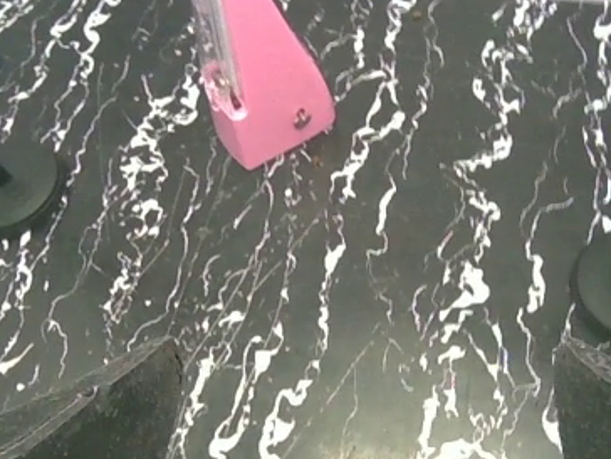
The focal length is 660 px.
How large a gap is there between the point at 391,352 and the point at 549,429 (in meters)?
0.14

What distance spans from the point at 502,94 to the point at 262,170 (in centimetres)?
24.9

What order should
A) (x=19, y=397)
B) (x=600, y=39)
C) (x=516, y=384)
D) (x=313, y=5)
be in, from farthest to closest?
1. (x=313, y=5)
2. (x=600, y=39)
3. (x=19, y=397)
4. (x=516, y=384)

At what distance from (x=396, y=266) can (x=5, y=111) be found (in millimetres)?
466

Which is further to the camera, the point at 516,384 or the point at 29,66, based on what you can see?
the point at 29,66

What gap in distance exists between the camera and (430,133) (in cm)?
63.8

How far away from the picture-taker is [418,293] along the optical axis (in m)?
0.56

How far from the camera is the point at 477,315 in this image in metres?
0.54

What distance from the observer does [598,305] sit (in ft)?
1.69

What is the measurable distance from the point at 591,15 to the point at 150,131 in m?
0.48

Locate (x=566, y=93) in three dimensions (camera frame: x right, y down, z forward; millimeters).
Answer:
(258, -134, 635)

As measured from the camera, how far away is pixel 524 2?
704 mm

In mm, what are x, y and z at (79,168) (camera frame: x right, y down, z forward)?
(-225, -60, 690)

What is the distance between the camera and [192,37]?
759 millimetres

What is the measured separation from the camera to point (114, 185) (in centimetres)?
67.2

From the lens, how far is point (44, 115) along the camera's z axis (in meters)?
0.74

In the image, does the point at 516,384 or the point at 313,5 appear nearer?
the point at 516,384

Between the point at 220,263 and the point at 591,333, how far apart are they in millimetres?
326

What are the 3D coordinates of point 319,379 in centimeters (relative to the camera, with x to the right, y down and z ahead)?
(1.2, 12.2, 53.3)

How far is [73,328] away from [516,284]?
1.276 feet

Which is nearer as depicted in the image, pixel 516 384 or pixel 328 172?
pixel 516 384

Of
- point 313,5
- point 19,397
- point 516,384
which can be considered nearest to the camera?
point 516,384

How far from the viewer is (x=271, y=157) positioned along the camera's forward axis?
652 millimetres
